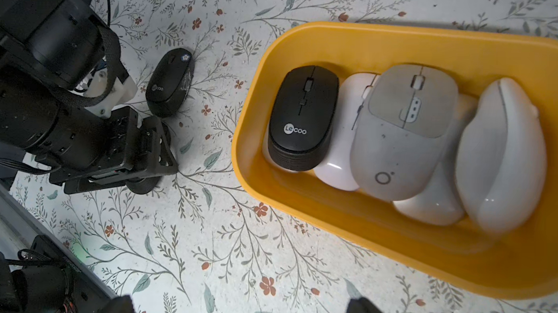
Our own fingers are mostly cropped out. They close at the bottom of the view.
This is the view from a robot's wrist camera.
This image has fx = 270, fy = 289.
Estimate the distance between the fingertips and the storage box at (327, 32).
~238 mm
